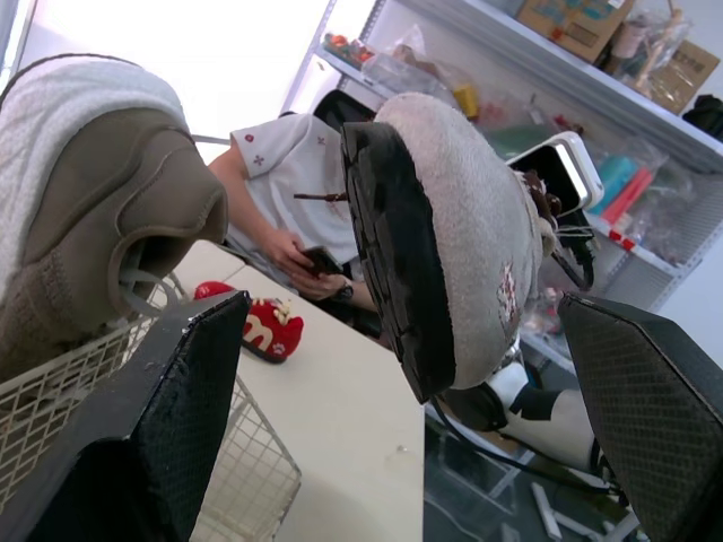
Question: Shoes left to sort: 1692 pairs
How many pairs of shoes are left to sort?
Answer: 1692 pairs

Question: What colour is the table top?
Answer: Cream or off-white

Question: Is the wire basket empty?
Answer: No, there is a brown shoe with a white lining in it.

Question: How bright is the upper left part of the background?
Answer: It is very bright and washed out to white.

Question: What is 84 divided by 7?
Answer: 12

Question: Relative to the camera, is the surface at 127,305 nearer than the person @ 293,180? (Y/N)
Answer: Y.

